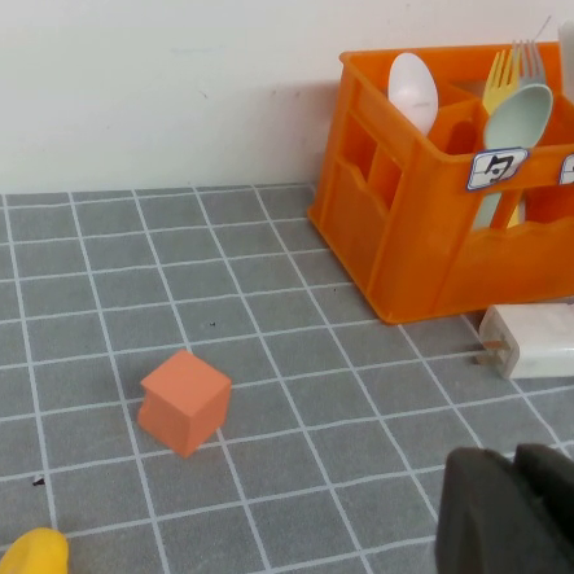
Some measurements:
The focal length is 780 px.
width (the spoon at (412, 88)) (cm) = 4.3
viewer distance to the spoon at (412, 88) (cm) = 51.1
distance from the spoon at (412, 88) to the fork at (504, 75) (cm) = 8.1
